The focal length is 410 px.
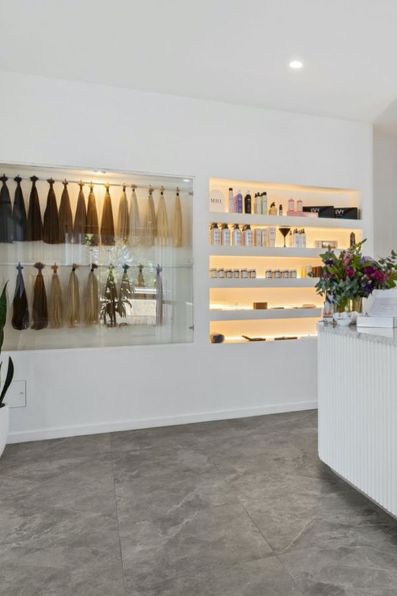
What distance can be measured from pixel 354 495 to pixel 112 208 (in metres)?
2.89

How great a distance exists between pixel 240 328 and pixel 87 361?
5.20 feet

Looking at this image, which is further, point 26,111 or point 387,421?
point 26,111

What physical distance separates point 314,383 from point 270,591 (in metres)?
2.83

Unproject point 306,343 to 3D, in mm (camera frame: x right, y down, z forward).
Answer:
(1121, 470, 4349)

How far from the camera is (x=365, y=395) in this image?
2346 mm

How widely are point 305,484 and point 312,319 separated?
7.06 ft

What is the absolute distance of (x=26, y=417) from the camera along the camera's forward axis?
3.43 m

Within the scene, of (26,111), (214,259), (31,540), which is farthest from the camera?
(214,259)

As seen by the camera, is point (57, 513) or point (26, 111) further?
point (26, 111)

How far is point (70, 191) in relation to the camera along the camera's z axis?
361 cm

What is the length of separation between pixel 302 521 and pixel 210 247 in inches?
96.4

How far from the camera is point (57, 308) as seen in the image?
11.7ft

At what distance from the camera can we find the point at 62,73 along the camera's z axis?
132 inches

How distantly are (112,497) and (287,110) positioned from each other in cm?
378

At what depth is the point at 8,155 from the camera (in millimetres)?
3327

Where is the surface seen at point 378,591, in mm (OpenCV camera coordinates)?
(732, 1193, 1741)

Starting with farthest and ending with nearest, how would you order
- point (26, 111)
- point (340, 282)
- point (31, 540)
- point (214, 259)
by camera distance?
point (214, 259), point (26, 111), point (340, 282), point (31, 540)

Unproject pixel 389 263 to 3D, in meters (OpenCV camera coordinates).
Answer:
(1.15, -0.21, 2.53)

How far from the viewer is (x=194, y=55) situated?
10.1 ft

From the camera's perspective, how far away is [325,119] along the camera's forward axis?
434 cm

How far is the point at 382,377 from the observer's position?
86.5 inches

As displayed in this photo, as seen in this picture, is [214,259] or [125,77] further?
[214,259]
